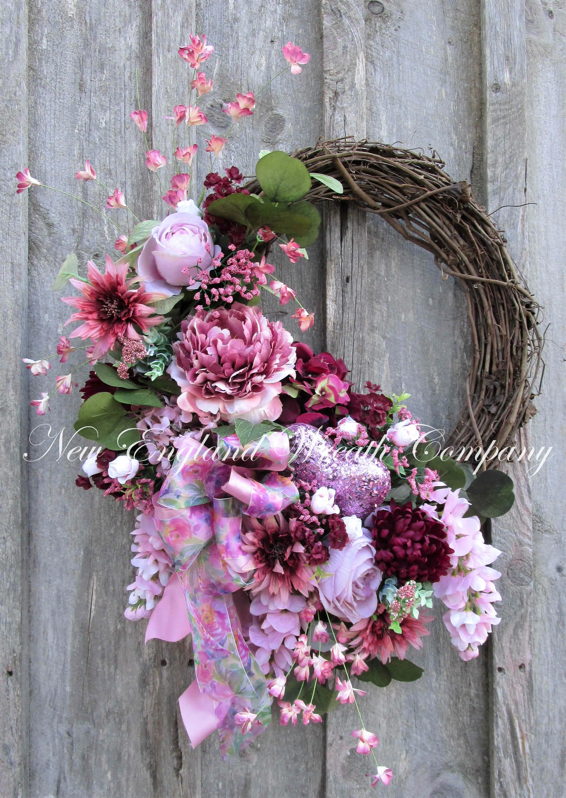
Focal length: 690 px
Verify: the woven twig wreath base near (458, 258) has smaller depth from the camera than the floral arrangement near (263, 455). No.
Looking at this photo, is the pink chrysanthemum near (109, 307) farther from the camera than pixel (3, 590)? No.
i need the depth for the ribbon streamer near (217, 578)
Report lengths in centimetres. It's roughly 77 centimetres from the lens.
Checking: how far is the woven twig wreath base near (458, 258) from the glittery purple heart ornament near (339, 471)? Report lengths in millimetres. roughly 330 millimetres
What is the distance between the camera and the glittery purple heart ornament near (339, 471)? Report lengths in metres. Its depth is about 0.75 metres.
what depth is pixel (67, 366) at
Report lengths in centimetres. Close to 91 centimetres.
